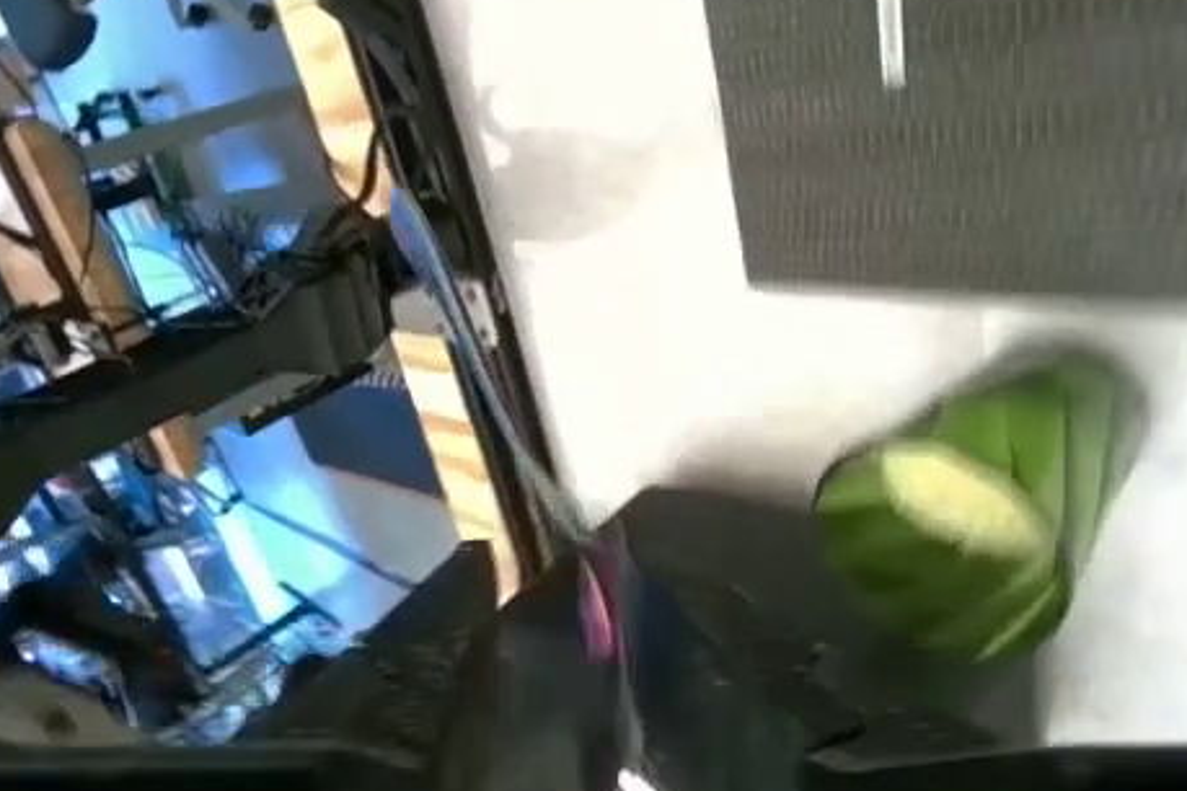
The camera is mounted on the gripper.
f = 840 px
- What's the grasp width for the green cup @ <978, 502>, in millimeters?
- 105 millimeters.
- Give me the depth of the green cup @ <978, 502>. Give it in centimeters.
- 29.2 centimeters.
